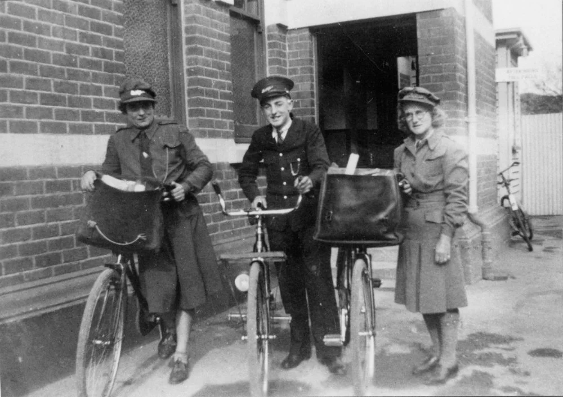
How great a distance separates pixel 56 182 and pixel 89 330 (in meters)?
1.31

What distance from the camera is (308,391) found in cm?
405

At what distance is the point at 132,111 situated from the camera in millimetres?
4234

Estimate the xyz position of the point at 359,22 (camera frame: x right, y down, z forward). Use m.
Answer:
(0.96, -2.17, 7.61)

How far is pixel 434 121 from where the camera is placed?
416cm

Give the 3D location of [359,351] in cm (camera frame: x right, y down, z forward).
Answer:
(46, 91, 367)

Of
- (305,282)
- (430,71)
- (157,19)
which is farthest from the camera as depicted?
(430,71)

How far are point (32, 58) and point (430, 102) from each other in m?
2.74

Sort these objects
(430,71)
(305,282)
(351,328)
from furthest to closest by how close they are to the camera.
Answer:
(430,71)
(305,282)
(351,328)

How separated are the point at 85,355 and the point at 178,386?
2.73ft

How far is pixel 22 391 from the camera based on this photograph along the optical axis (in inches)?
161

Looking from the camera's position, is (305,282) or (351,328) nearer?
(351,328)

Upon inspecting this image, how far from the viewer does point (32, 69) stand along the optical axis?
4266mm

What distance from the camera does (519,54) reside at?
16609mm

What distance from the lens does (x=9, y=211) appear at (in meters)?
4.14

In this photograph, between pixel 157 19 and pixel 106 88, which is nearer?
pixel 106 88

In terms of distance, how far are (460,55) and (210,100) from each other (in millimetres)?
3130

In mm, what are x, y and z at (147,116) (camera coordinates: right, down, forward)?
(-926, -568, 4273)

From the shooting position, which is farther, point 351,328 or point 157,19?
point 157,19

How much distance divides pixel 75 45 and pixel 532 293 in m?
5.29

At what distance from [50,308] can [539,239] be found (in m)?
9.17

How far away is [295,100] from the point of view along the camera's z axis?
768cm

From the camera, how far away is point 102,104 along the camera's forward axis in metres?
4.84
